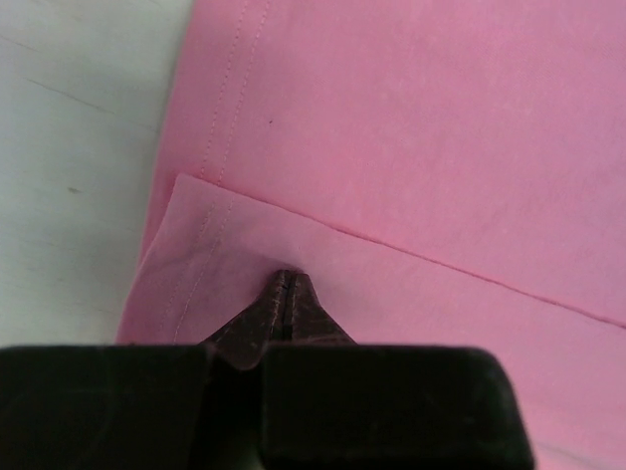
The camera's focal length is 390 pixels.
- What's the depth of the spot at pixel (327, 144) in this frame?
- Around 13.5 cm
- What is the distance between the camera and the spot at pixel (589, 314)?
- Around 16.8 cm
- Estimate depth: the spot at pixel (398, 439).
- Around 3.0 cm
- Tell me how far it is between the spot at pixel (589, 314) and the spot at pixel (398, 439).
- Around 18.0 cm
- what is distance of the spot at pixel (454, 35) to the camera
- Around 12.9 cm
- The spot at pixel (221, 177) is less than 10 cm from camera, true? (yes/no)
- No
